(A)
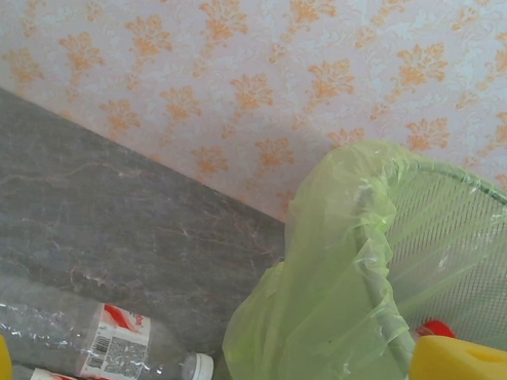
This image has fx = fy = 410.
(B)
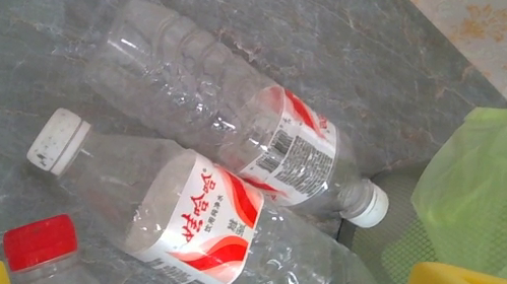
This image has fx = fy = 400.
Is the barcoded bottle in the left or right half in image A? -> left
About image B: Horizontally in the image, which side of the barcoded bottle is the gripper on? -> right
